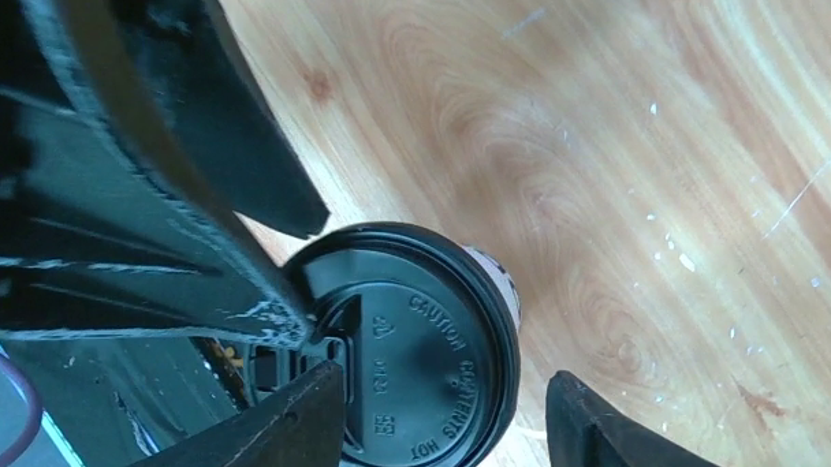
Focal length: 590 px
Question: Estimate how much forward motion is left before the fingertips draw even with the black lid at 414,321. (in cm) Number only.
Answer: 2.8

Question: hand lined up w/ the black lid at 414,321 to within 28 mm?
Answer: Yep

